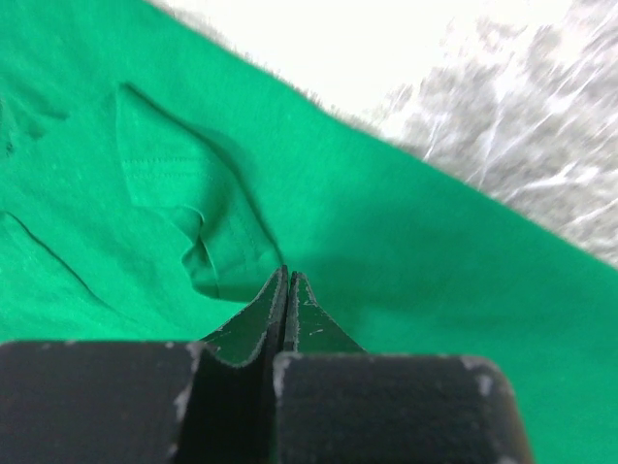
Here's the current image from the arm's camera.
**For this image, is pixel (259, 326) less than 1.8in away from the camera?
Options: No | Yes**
No

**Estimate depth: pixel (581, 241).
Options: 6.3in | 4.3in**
6.3in

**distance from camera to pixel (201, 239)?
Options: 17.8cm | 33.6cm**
17.8cm

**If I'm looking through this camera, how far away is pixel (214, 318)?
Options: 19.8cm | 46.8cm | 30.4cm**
19.8cm

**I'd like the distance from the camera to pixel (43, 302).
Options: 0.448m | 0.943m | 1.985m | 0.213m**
0.213m

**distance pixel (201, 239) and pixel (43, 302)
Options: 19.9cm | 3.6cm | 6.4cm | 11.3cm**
11.3cm

